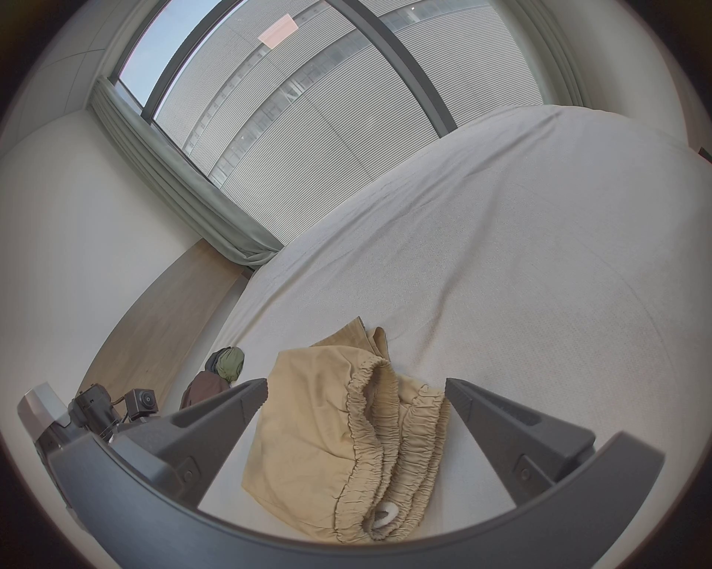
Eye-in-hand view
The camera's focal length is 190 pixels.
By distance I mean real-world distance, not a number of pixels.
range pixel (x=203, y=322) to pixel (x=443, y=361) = 122.5 centimeters.
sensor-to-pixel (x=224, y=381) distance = 46.0 centimeters.
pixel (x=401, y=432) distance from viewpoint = 13.6 centimeters.
